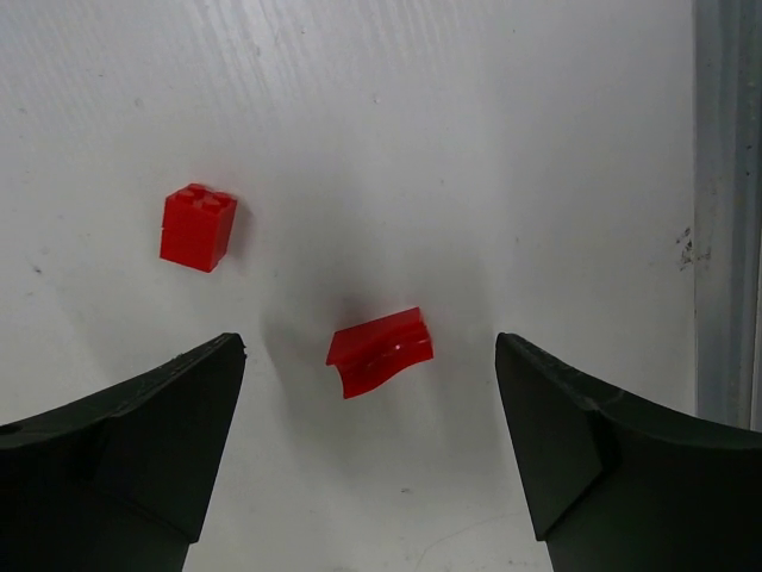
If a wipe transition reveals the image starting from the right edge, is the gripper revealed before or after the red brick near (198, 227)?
before

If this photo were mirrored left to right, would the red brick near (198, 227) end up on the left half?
no

